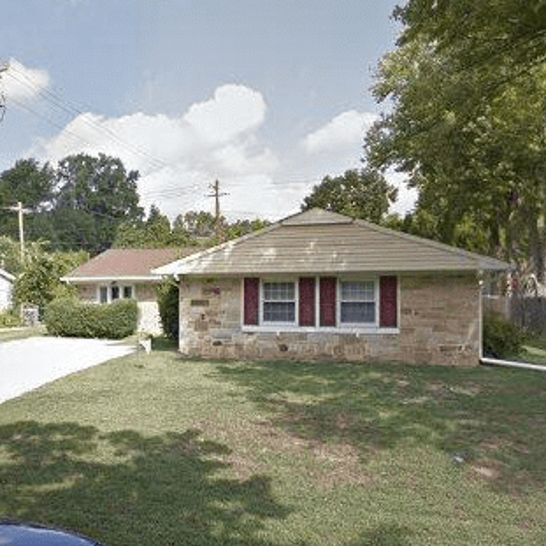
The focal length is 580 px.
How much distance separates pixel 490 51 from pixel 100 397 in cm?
1002

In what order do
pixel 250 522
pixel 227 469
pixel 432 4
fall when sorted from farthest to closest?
pixel 432 4 > pixel 227 469 > pixel 250 522

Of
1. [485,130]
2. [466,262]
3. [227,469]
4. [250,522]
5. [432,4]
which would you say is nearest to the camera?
[250,522]

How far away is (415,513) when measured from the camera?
20.0 ft

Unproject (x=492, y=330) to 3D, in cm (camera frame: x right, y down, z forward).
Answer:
(582, 163, 1684)

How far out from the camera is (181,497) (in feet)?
20.0

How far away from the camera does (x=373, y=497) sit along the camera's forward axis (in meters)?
6.45

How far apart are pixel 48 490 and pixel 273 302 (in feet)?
35.4

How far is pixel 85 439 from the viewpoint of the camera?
7905 millimetres

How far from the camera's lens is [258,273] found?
1610 cm

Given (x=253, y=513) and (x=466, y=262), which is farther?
(x=466, y=262)

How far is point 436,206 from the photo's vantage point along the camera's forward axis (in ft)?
113

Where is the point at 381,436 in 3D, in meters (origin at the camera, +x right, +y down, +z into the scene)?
(1.52, 2.40, 8.69)

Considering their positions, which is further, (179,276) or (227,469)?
(179,276)

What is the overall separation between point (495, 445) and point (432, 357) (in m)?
7.20

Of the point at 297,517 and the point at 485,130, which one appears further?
the point at 485,130

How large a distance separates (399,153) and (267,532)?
24.8m

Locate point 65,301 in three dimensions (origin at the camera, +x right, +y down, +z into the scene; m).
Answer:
(-8.01, 1.10, 21.45)

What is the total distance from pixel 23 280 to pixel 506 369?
24836 millimetres

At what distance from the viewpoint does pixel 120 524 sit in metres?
5.38

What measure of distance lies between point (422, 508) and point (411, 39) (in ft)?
32.8

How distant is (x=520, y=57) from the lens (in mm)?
12584

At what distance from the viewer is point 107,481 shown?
6.40 metres
